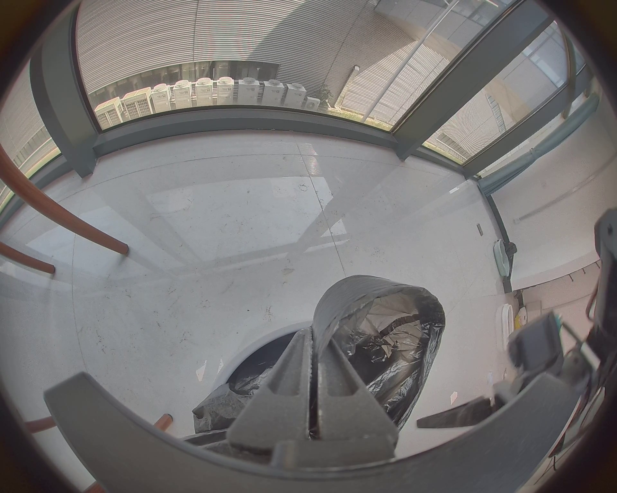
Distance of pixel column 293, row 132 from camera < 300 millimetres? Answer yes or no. No.
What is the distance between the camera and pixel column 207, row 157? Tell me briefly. 440 millimetres.
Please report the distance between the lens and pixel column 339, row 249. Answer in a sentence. The depth is 498 millimetres.
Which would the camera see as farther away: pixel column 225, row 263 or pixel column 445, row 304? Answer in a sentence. Pixel column 445, row 304 is more distant.
